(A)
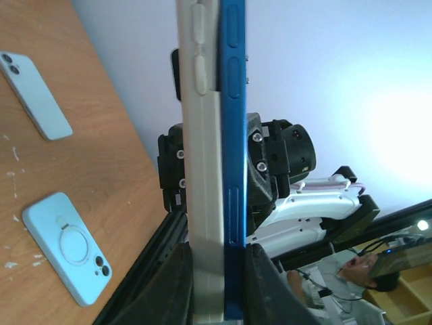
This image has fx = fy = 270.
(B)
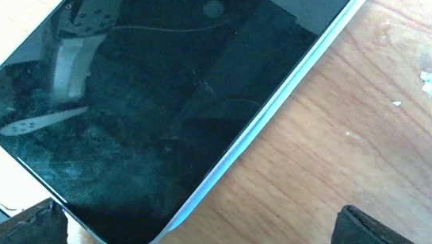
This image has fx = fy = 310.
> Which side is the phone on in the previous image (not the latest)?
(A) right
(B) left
B
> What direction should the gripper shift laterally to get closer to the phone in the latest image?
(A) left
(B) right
A
